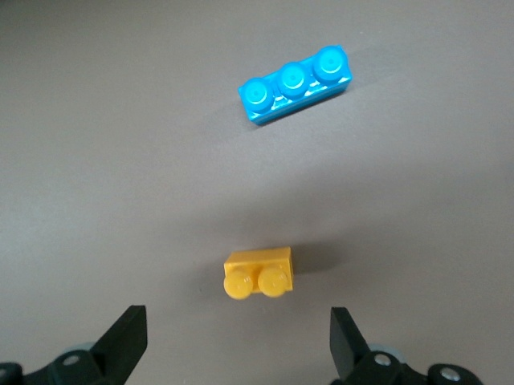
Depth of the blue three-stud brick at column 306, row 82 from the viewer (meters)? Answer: 0.251m
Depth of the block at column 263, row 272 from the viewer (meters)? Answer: 0.278m
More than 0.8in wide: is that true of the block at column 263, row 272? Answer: yes
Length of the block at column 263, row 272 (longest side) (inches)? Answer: 2.4in
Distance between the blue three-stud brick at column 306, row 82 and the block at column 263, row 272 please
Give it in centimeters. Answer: 16.6cm
